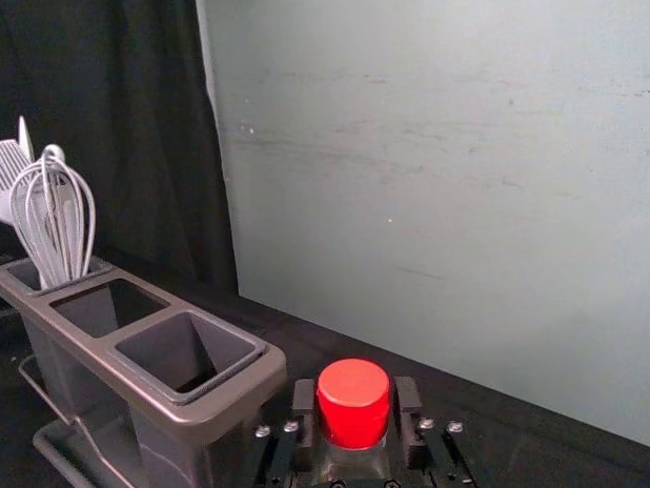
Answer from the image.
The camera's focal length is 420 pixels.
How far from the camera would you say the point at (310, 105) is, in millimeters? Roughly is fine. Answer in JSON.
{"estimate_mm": 770}
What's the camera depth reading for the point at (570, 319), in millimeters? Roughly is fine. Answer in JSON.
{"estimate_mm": 636}
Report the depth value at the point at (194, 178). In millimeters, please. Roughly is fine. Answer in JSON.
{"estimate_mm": 913}
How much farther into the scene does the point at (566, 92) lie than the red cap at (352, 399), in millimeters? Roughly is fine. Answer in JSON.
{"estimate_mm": 394}
